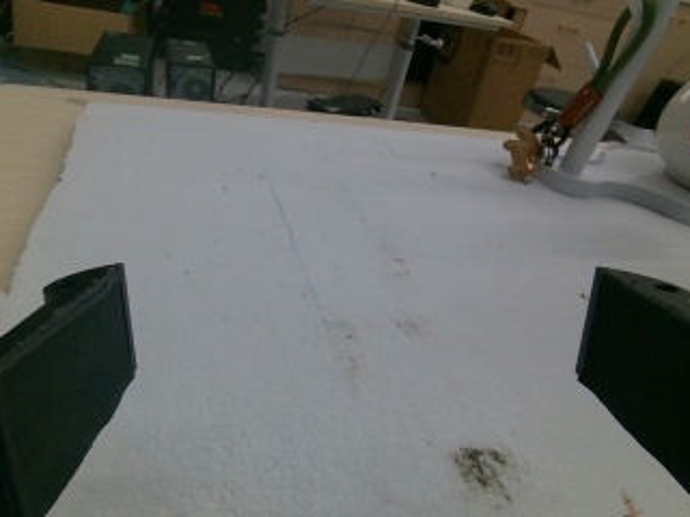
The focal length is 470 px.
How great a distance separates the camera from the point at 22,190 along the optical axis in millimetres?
280

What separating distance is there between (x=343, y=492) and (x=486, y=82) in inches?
89.43

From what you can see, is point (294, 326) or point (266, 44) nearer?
point (294, 326)

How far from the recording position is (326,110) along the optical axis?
232.2 cm

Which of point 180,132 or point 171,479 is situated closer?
point 171,479

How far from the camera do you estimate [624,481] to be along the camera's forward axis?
0.626ft

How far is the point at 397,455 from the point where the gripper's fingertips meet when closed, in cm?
9.2

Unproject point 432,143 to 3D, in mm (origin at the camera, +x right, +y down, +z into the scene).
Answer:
(82, -110, 455)

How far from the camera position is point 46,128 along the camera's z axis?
0.354 metres

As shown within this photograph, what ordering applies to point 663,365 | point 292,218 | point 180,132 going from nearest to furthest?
point 663,365
point 292,218
point 180,132

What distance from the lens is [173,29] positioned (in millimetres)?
2145

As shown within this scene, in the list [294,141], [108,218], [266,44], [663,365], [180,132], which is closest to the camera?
[663,365]

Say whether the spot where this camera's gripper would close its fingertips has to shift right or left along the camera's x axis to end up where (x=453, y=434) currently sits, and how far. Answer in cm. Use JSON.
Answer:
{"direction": "right", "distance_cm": 4.2}

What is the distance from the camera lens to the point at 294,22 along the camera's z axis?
2175 mm

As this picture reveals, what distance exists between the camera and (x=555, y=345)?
249 millimetres

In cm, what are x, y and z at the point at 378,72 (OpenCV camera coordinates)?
(15.2, -87.7, 221.6)

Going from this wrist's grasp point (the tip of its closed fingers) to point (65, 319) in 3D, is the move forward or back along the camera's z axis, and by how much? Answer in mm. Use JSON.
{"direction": "back", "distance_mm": 49}

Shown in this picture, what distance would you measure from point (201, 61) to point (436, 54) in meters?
1.444

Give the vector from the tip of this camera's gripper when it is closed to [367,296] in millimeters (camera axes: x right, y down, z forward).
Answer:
(11, 12, 132)

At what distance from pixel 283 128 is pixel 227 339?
25.2cm

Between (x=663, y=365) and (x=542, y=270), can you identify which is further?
(x=542, y=270)

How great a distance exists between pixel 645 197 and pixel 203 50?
1590mm

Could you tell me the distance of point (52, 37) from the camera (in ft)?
6.360

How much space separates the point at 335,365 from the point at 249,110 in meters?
0.319

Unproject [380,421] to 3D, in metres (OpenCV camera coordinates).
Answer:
(0.014, 0.064, 0.185)

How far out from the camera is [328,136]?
41.1cm

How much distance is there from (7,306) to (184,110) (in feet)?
0.822
